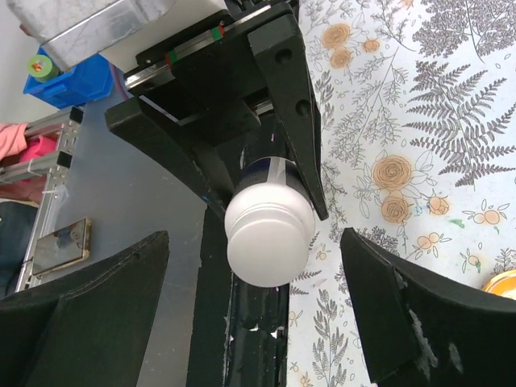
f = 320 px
Q: Fingertips to the white cap, what's the distance? Use centimetres. Number only.
A: 1.1
